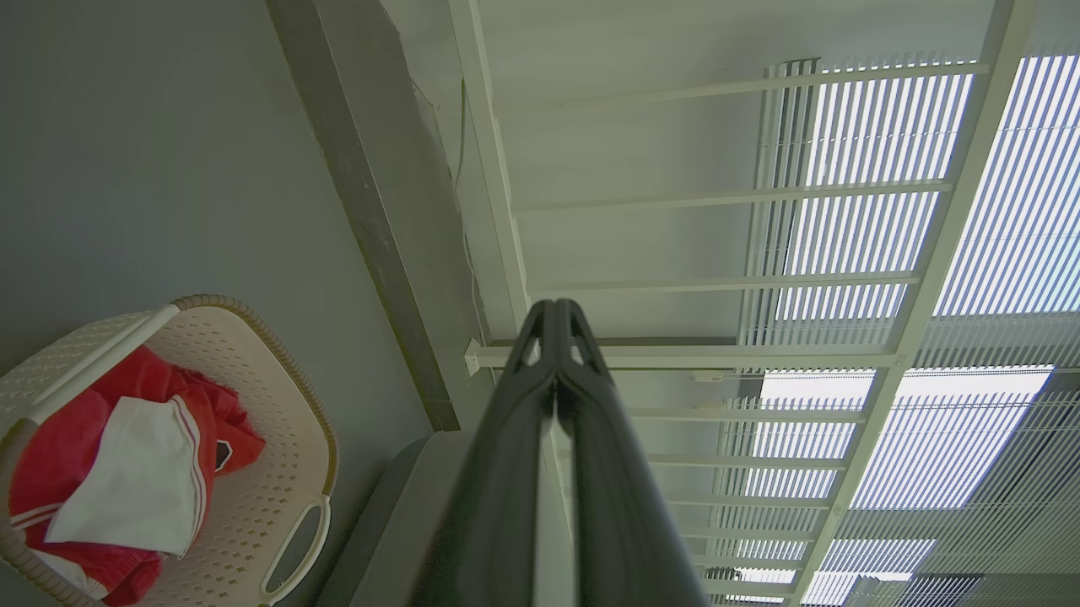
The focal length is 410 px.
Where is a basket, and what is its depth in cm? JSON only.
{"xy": [204, 331], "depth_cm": 38.7}
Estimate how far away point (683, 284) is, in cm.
86.3
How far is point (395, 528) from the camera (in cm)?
62.7
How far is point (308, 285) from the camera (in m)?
0.634
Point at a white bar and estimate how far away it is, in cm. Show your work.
Pixel: (785, 281)
Endpoints: (529, 291), (917, 276)
Size in pixels = sqrt((917 - 529)**2 + (291 - 276)**2) = 388 px
Actual size ~ 78.4 cm
Distance from the camera = focal length * actual size / size in pixels = 410 * 78.4 / 388 = 82.8 cm
